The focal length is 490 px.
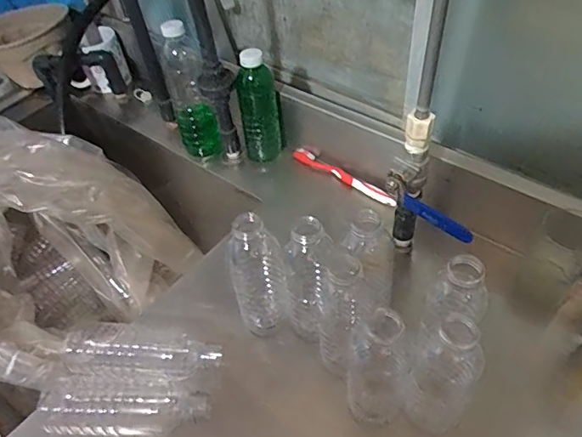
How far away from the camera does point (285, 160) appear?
80.6 centimetres

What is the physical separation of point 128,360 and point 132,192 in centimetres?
37.6

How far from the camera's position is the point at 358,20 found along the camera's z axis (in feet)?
2.390

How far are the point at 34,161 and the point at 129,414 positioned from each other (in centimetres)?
51.0

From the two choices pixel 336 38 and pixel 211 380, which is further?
pixel 336 38

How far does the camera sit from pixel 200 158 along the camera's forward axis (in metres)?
0.833

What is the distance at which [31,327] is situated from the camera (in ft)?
2.324

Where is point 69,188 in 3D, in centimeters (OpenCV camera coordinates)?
(-35.5, -4.8, 78.1)

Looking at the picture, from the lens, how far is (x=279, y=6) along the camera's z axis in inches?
32.40

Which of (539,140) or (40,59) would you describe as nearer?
(539,140)

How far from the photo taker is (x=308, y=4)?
0.771m

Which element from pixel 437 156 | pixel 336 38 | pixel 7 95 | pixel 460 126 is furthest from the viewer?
pixel 7 95

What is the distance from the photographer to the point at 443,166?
611 mm

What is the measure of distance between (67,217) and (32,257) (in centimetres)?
29.1

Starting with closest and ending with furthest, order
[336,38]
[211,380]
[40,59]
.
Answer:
[211,380], [336,38], [40,59]

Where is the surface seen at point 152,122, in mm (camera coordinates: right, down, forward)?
(-282, -196, 992)

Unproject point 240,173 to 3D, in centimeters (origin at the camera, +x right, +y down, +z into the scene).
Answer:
(-8.7, -7.8, 83.2)

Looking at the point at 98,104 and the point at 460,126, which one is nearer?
the point at 460,126

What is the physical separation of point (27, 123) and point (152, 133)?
27.2 cm

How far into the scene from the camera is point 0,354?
2.043 ft

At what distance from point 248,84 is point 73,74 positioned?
0.448 metres

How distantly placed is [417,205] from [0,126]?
0.720 meters

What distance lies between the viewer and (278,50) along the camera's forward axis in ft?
2.941
